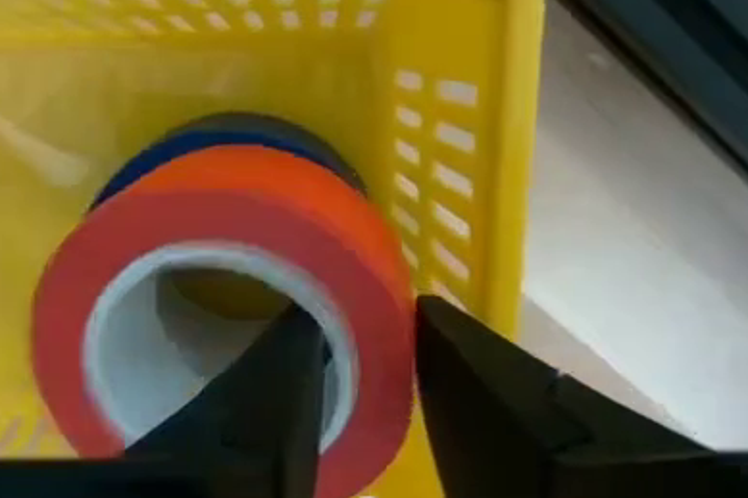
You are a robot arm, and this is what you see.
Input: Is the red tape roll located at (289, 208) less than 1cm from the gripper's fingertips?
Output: nope
